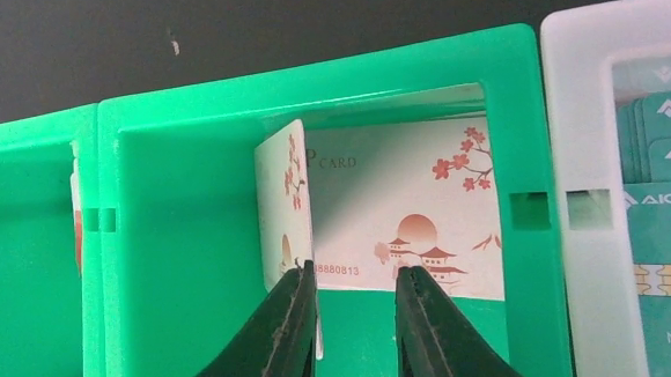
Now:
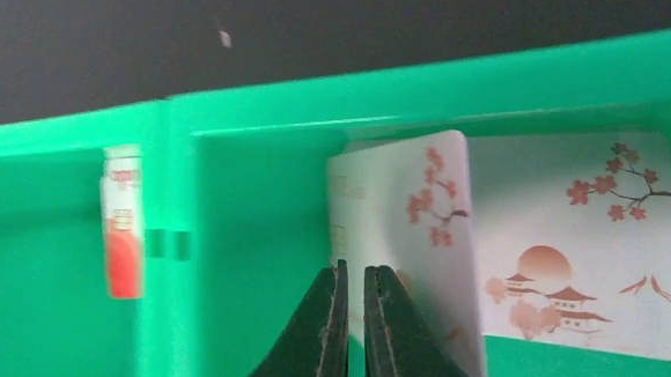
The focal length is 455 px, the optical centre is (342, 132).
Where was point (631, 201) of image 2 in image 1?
[479, 174]
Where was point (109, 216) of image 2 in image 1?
[78, 208]
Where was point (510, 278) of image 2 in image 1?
[392, 242]
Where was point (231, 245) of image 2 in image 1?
[154, 219]
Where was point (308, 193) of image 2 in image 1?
[231, 178]
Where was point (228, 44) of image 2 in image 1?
[177, 52]
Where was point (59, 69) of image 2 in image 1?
[33, 78]
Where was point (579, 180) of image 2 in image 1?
[441, 159]
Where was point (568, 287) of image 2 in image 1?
[435, 247]
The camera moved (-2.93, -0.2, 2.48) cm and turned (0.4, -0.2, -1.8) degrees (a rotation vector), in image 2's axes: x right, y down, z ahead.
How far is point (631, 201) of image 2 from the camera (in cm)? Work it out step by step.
Match in image 1: (479, 174)
Lens distortion: small
Without the rotation = (479, 174) rotated by (-0.4, 0.2, 1.8) degrees = (479, 182)
Shift in x = 479 − 631 = -152 px
Pixels from centre = 479 − 342 = 137 px
Depth = (focal length × move right − pixels from centre × move ahead) ÷ shift = (455 × (-2.93) − 137 × 2.48) ÷ (-152) = (-1333.15 − 339.76) ÷ (-152) = -1672.91 ÷ (-152) = 11.0 cm
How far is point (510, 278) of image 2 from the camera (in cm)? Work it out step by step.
Match in image 1: (392, 242)
Lens distortion: small
Without the rotation = (392, 242) rotated by (-0.4, 0.2, 1.8) degrees = (390, 247)
Shift in x = 390 − 510 = -120 px
Pixels from centre = 390 − 342 = 48 px
Depth = (focal length × move right − pixels from centre × move ahead) ÷ shift = (455 × (-2.93) − 48 × 2.48) ÷ (-120) = (-1333.15 − 119.04) ÷ (-120) = -1452.19 ÷ (-120) = 12.1 cm
